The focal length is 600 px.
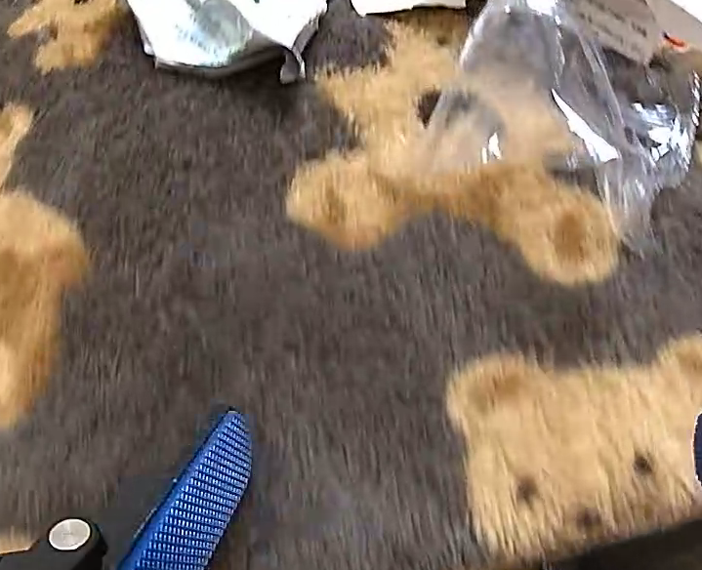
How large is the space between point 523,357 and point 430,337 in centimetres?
2.4

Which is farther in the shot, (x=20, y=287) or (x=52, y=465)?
(x=20, y=287)

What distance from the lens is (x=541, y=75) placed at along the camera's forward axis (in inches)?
6.38

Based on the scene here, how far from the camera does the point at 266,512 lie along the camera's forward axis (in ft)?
0.419

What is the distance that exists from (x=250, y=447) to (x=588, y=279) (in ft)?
0.320

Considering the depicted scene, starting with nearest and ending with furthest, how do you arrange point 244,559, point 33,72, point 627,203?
point 244,559 < point 627,203 < point 33,72

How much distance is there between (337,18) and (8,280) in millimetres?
157

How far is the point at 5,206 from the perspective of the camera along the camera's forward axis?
0.178 metres

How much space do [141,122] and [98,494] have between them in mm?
123

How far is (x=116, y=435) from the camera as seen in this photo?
137 mm

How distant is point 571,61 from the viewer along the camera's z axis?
15.8cm

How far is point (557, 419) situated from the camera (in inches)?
5.25

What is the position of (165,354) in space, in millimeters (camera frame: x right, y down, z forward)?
(-48, 18, 148)

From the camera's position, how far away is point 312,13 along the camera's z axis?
196 millimetres

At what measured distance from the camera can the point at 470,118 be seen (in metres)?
0.185

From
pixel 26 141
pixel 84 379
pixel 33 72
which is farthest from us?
pixel 33 72

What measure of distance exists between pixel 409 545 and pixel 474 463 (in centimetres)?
2.4

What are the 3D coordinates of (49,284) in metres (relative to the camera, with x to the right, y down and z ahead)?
(-0.089, 0.001, 0.161)

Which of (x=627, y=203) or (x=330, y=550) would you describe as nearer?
(x=330, y=550)

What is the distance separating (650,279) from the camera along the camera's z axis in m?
0.152

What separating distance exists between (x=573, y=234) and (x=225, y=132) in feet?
0.374

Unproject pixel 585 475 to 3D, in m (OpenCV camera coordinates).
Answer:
(0.052, 0.045, 0.126)

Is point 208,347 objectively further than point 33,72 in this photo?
No
